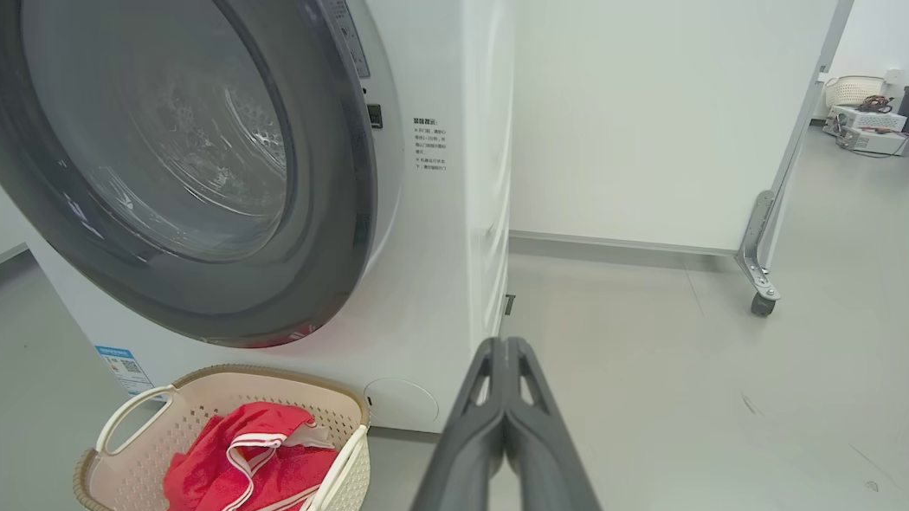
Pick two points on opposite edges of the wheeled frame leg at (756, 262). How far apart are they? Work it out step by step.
True size: about 23.9 cm
Endpoints: (754, 203), (759, 315)
Apparent size = sqrt((759 - 754)^2 + (315 - 203)^2) = 112 px
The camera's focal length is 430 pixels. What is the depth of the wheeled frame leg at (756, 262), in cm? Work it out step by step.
Depth = focal length * true size / apparent size = 430 * 23.9 / 112 = 91.8 cm
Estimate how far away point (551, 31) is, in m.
0.758
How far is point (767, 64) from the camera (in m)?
0.728
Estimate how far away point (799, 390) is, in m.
0.707
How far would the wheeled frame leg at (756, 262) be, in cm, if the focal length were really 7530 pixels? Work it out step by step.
Depth = focal length * true size / apparent size = 7530 * 23.9 / 112 = 1606.8 cm
